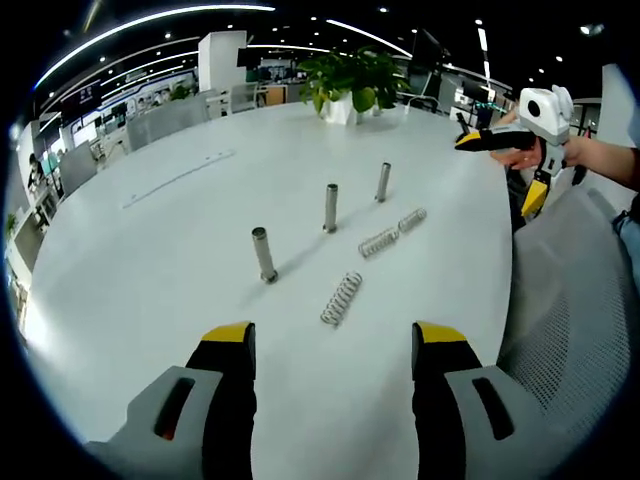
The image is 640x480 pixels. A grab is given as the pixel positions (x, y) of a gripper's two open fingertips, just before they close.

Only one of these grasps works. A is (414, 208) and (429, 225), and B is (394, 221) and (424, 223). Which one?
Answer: A

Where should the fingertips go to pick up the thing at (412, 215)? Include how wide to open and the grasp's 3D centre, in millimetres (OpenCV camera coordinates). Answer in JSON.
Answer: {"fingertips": [[402, 214], [422, 227]], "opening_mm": 34, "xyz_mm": [108, -16, 263]}

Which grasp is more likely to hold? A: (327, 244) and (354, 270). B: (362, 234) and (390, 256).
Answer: B

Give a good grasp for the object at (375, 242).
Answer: [[368, 234], [390, 252]]

